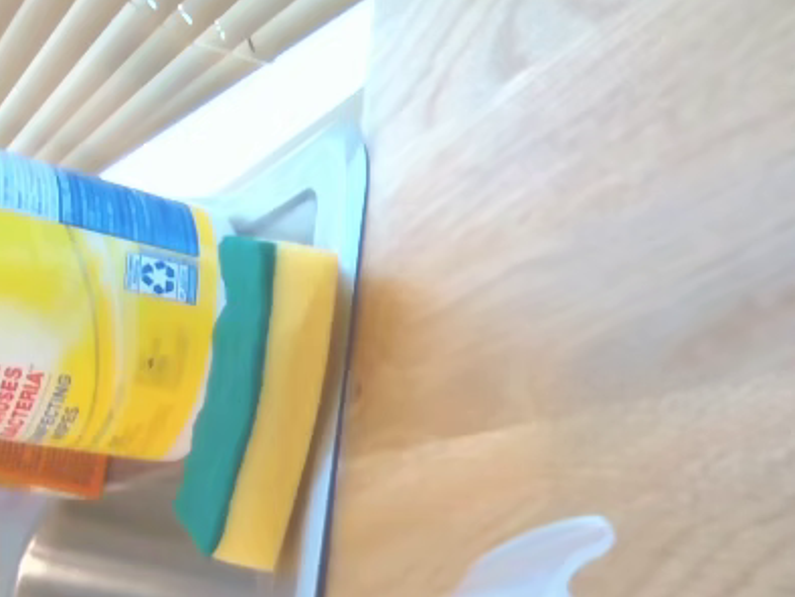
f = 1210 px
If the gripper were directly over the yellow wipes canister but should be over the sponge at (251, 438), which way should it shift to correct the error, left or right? right
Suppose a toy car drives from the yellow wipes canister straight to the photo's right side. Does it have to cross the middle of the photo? yes
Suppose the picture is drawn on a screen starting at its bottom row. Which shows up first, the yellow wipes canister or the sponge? the sponge
